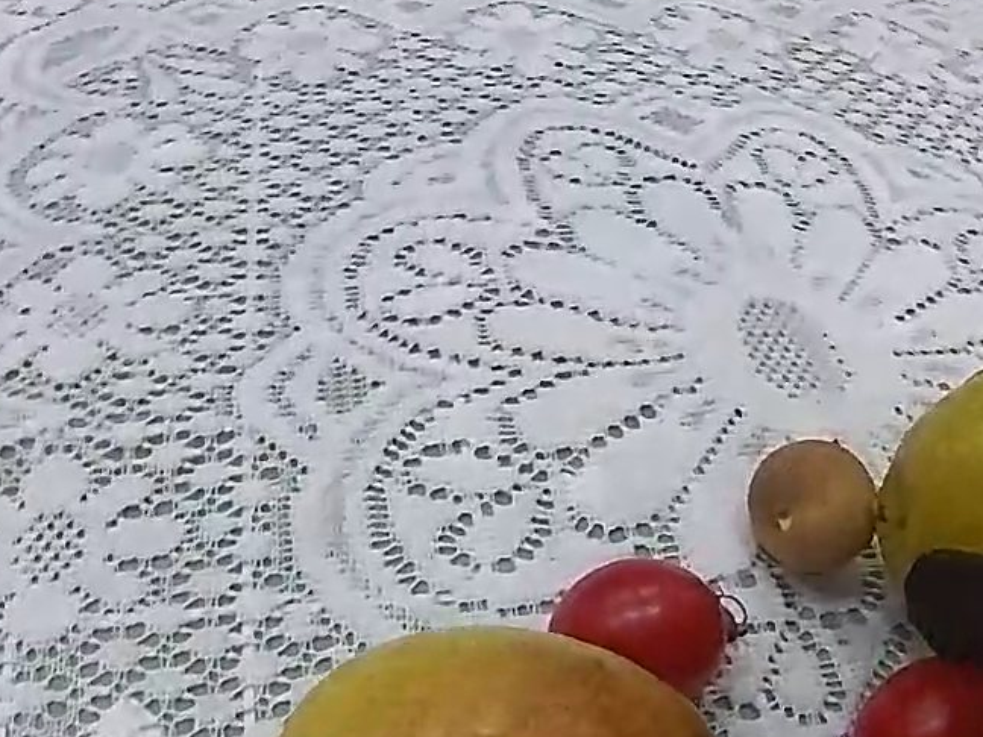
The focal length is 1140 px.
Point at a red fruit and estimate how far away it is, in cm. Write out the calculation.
Position in the image: (643, 607)
Opposite edges: (577, 581), (724, 650)
Size in the image = √((724 - 577)² + (650 - 581)²) = 162 px
Real size ≈ 2.9 cm
Depth = focal length · real size / size in the image = 1140 · 2.9 / 162 = 20.4 cm
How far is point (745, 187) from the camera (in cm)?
32.2
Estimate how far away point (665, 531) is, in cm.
23.4
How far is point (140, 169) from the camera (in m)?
0.307
